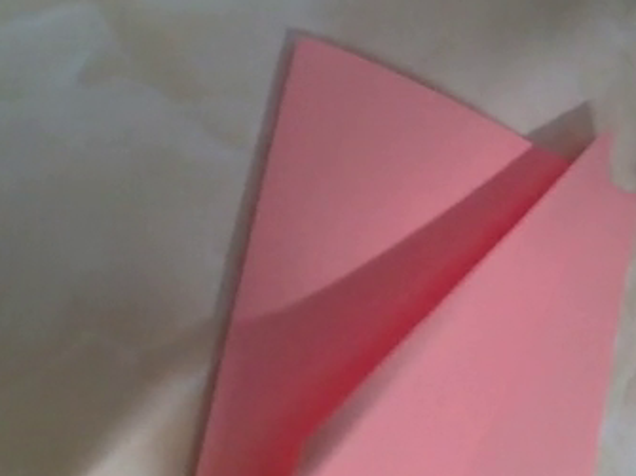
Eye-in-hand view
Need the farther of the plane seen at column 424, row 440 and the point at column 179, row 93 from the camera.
Probably the plane seen at column 424, row 440.
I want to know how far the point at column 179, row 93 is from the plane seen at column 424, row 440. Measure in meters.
I'd say 0.078 m.
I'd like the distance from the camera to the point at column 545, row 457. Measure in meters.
The depth is 0.159 m.
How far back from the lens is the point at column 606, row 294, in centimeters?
Maybe 16.6 cm.
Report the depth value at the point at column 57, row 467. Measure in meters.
It's about 0.106 m away.
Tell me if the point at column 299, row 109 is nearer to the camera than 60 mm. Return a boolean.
false
